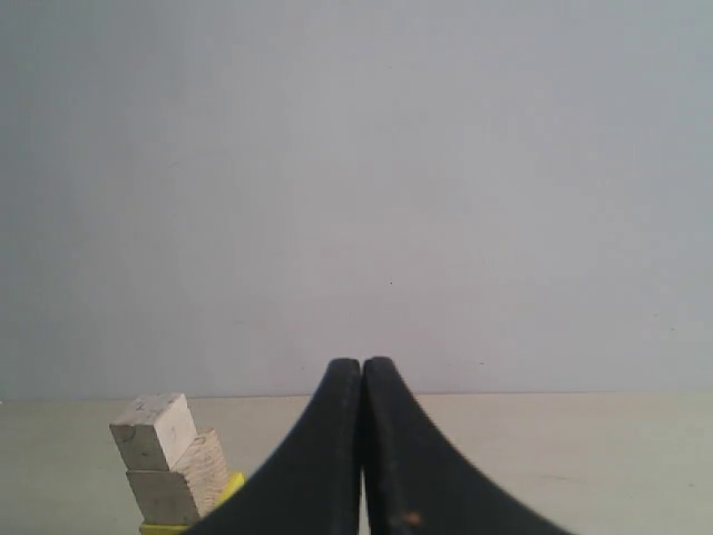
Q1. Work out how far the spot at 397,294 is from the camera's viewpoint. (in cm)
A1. It's about 67.9 cm away.

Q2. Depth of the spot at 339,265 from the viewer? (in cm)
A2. Looks like 68.7 cm.

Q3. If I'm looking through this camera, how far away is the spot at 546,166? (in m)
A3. Close to 0.570 m.

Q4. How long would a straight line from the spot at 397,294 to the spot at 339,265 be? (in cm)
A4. That's roughly 8.1 cm.

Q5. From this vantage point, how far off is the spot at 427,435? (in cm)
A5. 8.5 cm, roughly.

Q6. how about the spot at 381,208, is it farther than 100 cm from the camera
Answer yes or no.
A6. No

